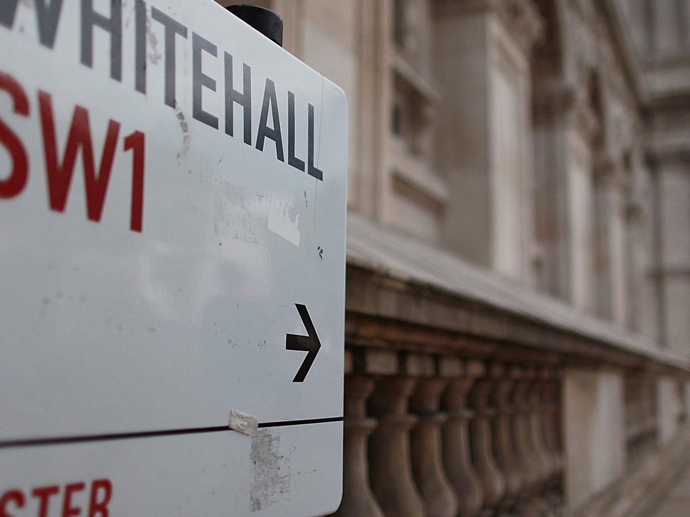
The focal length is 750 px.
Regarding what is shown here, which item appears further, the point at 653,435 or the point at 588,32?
the point at 588,32

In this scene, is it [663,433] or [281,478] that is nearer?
[281,478]

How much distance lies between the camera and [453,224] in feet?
32.6

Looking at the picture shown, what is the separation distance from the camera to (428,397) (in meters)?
2.62

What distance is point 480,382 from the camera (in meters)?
3.08

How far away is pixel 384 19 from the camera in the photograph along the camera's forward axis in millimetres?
6612

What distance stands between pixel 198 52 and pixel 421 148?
8.79 meters

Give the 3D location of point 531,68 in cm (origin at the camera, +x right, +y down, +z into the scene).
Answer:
(375, -383, 1461)

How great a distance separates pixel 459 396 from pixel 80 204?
2194 millimetres

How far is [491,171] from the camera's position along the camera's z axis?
9.79m

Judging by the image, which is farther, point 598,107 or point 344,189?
point 598,107

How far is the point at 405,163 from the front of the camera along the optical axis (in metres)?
8.94

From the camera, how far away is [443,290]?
236 centimetres

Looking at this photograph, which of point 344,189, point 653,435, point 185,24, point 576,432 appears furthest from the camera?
point 653,435

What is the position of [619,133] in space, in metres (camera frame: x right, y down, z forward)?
(7.85, -3.59, 20.50)

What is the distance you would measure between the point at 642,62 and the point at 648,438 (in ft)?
83.8

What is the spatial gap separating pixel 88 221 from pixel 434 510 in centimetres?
200

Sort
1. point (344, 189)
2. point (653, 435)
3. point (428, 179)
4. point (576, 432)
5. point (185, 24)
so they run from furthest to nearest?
point (428, 179) → point (653, 435) → point (576, 432) → point (344, 189) → point (185, 24)

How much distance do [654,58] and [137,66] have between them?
32.0m

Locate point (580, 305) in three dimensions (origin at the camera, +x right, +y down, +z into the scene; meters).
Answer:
(4.66, 0.94, 14.30)

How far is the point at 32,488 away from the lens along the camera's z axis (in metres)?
0.80

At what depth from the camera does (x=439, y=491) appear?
258 cm

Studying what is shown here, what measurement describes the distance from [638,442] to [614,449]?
197 centimetres
